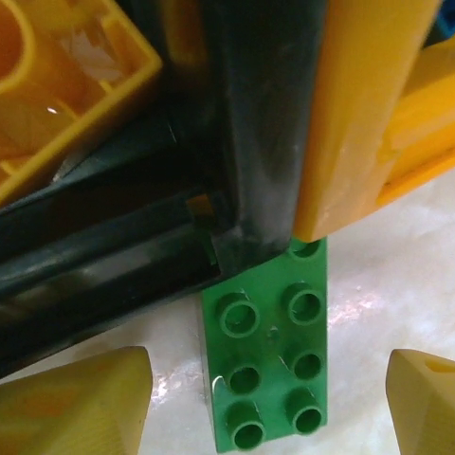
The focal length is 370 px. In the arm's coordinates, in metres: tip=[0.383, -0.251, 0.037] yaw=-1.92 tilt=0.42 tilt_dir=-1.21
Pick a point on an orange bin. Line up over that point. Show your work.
Orange bin: pixel (367, 96)
Going straight down, the gripper lands at: (269, 366)
Error right in the picture ≈ -0.005 m, ignoring height (the point only appears right of the landing spot because of the viewpoint)
Error up in the picture ≈ 0.058 m
Picture right, in the arm's axes = (cos(yaw), sin(yaw)) = (cos(-1.92), sin(-1.92)) = (-0.342, -0.940)
Picture up, in the arm's axes = (-sin(yaw), cos(yaw)) = (0.940, -0.342)
Move = error right · picture right + error up · picture up = -0.005 · (-0.342, -0.940) + 0.058 · (0.940, -0.342) = (0.056, -0.015) m
Target = tip + move = (0.383, -0.251) + (0.056, -0.015) = (0.439, -0.266) m
Length of the move = √(0.056² + (-0.015)²) = 0.058 m
Lined up before moving (within 0.02 m)? 0.058 ≥ 0.02, so no
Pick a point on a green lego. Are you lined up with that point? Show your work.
Green lego: pixel (267, 355)
Going straight down, the gripper lands at: (269, 366)
Error right in the picture ≈ -0.001 m
Error up in the picture ≈ 0.004 m
Picture right, in the arm's axes = (cos(yaw), sin(yaw)) = (cos(-1.92), sin(-1.92)) = (-0.342, -0.940)
Picture up, in the arm's axes = (-sin(yaw), cos(yaw)) = (0.940, -0.342)
Move = error right · picture right + error up · picture up = -0.001 · (-0.342, -0.940) + 0.004 · (0.940, -0.342) = (0.004, 0.000) m
Target = tip + move = (0.383, -0.251) + (0.004, 0.000) = (0.387, -0.251) m
Length of the move = √(0.004² + 0.000²) = 0.004 m
Lined up (within 0.02 m)? 0.004 < 0.02, so yes
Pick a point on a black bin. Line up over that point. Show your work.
Black bin: pixel (253, 123)
Going straight down, the gripper lands at: (269, 366)
Error right in the picture ≈ -0.018 m
Error up in the picture ≈ 0.054 m
Picture right, in the arm's axes = (cos(yaw), sin(yaw)) = (cos(-1.92), sin(-1.92)) = (-0.342, -0.940)
Picture up, in the arm's axes = (-sin(yaw), cos(yaw)) = (0.940, -0.342)
Move = error right · picture right + error up · picture up = -0.018 · (-0.342, -0.940) + 0.054 · (0.940, -0.342) = (0.057, -0.002) m
Target = tip + move = (0.383, -0.251) + (0.057, -0.002) = (0.440, -0.253) m
Length of the move = √(0.057² + (-0.002)²) = 0.057 m
Lined up before moving (within 0.02 m)? 0.057 ≥ 0.02, so no
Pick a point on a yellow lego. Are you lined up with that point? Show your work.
Yellow lego: pixel (44, 86)
Going straight down, the gripper lands at: (269, 366)
Error right in the picture ≈ -0.039 m
Error up in the picture ≈ 0.060 m
Picture right, in the arm's axes = (cos(yaw), sin(yaw)) = (cos(-1.92), sin(-1.92)) = (-0.342, -0.940)
Picture up, in the arm's axes = (-sin(yaw), cos(yaw)) = (0.940, -0.342)
Move = error right · picture right + error up · picture up = -0.039 · (-0.342, -0.940) + 0.060 · (0.940, -0.342) = (0.070, 0.016) m
Target = tip + move = (0.383, -0.251) + (0.070, 0.016) = (0.453, -0.235) m
Length of the move = √(0.070² + 0.016²) = 0.072 m
Lined up (within 0.02 m)? 0.072 ≥ 0.02, so no
